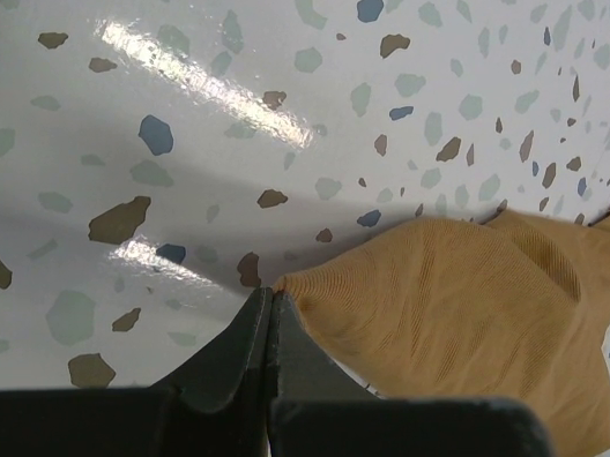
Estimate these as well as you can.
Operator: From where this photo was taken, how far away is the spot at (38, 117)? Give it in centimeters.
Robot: 15.0
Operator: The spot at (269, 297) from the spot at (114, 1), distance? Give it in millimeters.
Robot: 115
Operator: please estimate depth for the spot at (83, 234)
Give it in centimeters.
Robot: 16.9
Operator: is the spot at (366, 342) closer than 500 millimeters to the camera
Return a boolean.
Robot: True
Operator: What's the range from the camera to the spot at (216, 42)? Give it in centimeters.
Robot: 17.4
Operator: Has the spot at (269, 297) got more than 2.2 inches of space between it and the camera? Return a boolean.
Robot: True
